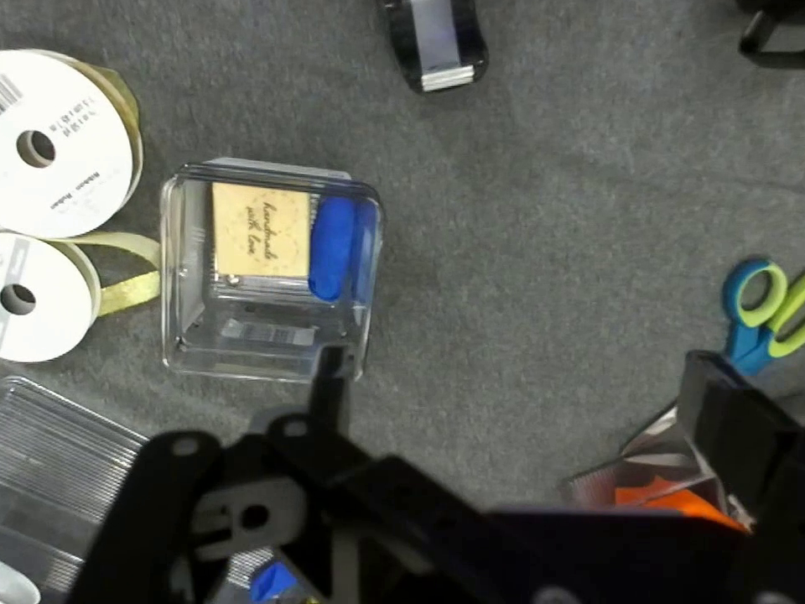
Prompt: Compared to 13 centimeters, is the beige card wider?
Response: nope

Prompt: What's the distance to the beige card from the camera position? Answer in cm. Use a full sentence.
Response: The beige card has a depth from the camera of 32.9 centimeters.

